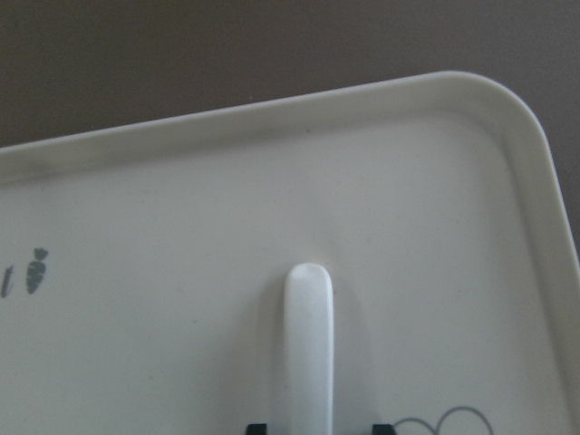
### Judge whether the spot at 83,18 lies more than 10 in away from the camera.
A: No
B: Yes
A: No

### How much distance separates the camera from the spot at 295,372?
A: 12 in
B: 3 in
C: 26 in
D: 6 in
D: 6 in

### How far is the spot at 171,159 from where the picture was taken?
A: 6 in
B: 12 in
A: 6 in

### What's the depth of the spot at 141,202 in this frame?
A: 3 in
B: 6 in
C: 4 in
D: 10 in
B: 6 in

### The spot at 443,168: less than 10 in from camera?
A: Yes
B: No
A: Yes

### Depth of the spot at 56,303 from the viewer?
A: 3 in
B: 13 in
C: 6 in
C: 6 in

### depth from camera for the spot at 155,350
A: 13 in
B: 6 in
B: 6 in

